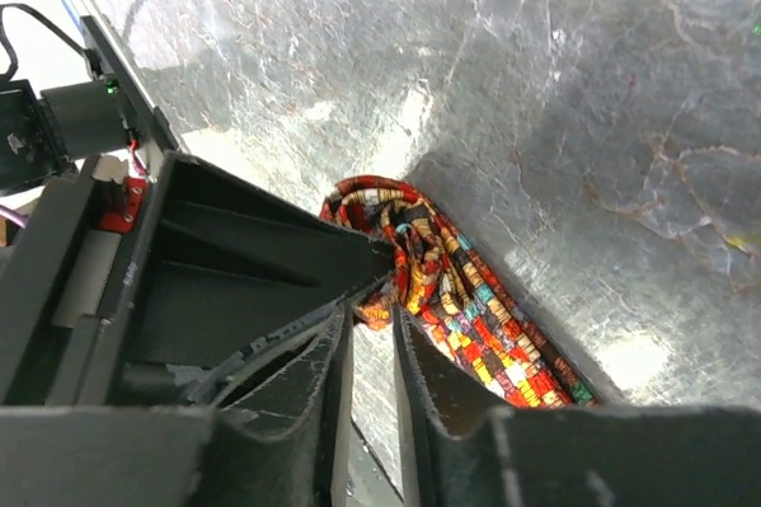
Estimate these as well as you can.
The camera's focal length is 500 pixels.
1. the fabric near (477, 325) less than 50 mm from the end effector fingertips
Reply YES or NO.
YES
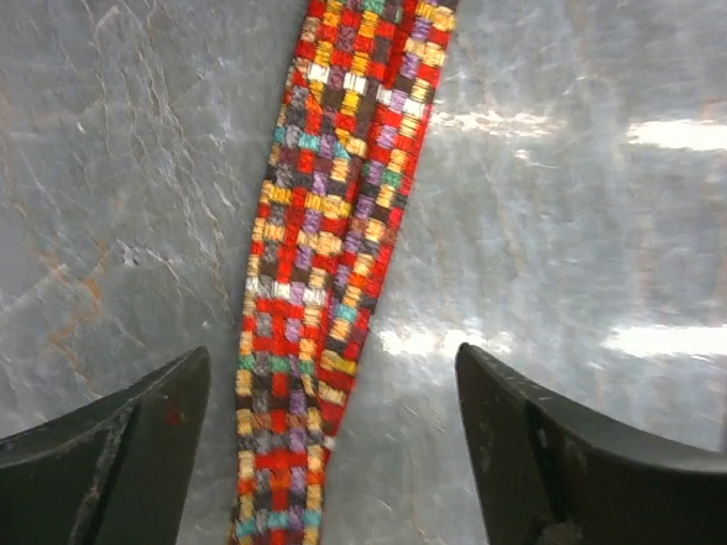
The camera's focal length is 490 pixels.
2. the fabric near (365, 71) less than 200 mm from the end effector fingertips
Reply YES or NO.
YES
